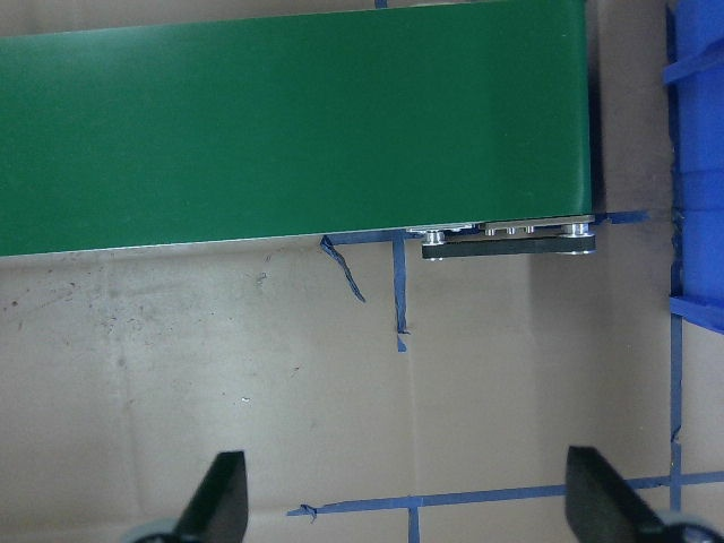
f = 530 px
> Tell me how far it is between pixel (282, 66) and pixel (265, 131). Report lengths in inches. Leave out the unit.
1.8
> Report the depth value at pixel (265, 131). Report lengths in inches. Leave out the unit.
14.6
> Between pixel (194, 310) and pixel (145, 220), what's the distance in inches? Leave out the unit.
4.2
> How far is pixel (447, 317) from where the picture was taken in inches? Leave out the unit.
18.0
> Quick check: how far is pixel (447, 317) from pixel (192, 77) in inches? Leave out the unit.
10.8
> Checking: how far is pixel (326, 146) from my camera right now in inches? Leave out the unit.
14.6
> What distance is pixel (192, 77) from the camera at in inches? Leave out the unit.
14.4
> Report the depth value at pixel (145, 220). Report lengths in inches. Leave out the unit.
14.7
